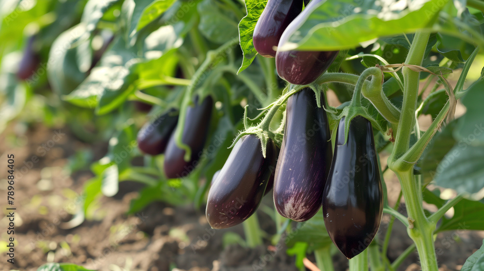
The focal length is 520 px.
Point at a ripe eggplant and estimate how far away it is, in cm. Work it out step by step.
Pixel: (354, 189)
Edge pixels: (350, 258), (356, 116)
Apparent size = √((356 − 350)² + (258 − 116)²) = 142 px
True size ≈ 16.0 cm
Depth = focal length × true size ÷ apparent size = 520 × 16.0 ÷ 142 = 58.6 cm
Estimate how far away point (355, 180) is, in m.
0.585
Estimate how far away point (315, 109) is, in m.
0.628
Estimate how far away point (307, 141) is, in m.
0.615
